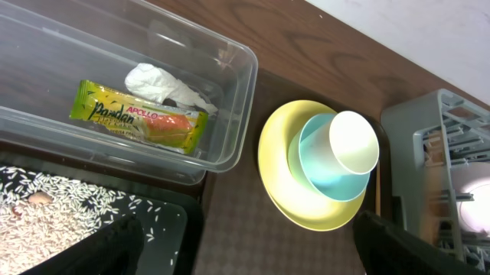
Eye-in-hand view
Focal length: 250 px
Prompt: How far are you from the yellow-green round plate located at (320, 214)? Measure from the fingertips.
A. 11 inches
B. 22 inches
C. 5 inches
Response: A

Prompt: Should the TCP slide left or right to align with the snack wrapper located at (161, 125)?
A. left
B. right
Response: A

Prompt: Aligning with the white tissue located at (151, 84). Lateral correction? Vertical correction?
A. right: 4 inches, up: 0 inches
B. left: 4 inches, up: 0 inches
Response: B

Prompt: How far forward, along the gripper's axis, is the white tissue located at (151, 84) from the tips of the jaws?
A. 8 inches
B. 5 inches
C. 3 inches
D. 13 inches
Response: A

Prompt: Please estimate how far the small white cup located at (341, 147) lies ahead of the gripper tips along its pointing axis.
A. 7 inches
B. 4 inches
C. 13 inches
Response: A

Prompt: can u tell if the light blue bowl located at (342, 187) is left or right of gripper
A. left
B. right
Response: B

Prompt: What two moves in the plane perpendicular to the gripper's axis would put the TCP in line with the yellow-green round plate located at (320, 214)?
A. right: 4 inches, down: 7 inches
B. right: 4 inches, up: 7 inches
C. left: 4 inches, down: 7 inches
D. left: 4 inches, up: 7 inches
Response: A

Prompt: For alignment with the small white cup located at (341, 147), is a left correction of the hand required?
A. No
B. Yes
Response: A

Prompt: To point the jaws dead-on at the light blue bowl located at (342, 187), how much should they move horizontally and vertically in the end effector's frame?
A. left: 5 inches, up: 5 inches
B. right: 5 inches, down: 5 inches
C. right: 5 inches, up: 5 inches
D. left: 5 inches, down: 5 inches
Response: B

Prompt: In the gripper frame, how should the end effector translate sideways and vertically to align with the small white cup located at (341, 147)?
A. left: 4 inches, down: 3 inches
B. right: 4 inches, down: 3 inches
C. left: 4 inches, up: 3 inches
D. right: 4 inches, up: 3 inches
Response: B

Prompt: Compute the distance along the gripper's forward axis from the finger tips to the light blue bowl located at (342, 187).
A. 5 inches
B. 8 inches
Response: B

